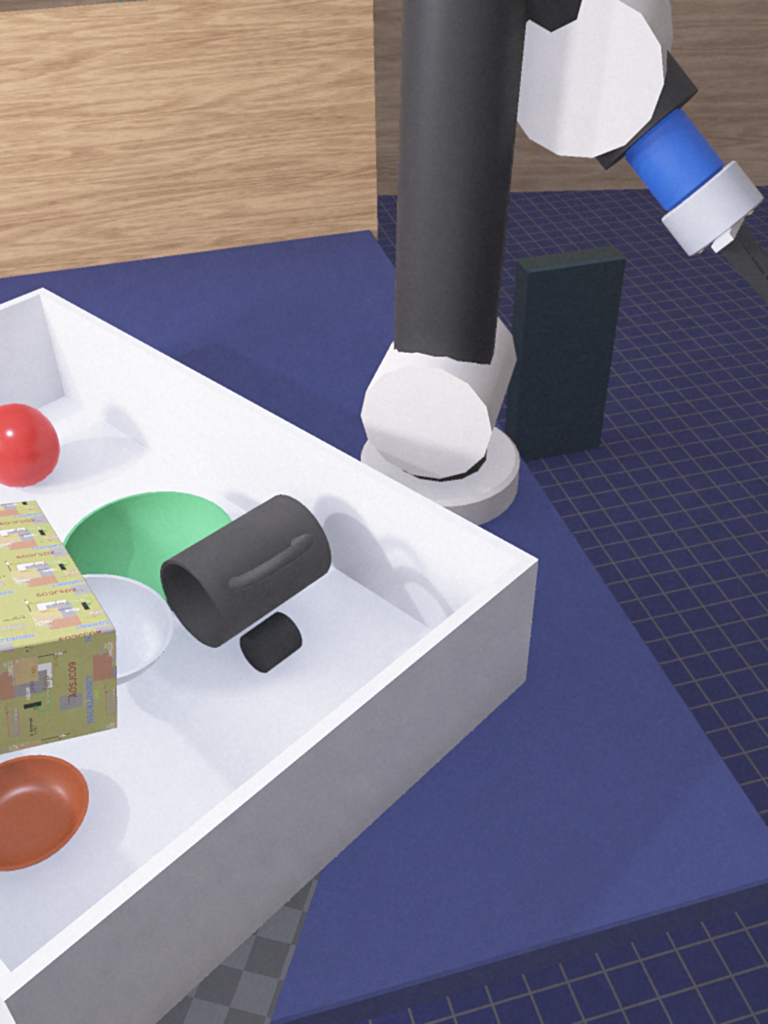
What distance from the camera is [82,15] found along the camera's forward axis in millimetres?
1141

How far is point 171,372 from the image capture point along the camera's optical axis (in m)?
0.887

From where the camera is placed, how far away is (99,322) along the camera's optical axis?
94.8 cm

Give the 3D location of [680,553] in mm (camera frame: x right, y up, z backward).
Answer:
(552, -77, -1901)

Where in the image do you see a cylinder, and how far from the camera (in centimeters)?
(270, 642), 74.6 centimeters

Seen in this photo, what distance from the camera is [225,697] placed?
29.33 inches

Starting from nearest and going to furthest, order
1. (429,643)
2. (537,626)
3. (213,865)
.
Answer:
(213,865) < (429,643) < (537,626)

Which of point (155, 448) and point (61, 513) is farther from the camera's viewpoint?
point (155, 448)

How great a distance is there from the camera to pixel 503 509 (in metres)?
0.904

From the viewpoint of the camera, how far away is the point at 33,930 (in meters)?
0.607

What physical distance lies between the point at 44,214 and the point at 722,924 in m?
1.251

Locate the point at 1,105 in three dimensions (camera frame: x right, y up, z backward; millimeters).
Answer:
(-440, 467, -1174)

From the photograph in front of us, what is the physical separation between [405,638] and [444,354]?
0.741ft

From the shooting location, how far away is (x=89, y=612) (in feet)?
1.910

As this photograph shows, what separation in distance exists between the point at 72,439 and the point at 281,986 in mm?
598

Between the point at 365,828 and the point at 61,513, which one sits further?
the point at 61,513

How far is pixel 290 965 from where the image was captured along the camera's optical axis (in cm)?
59.1

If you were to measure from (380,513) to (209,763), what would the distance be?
0.218 metres
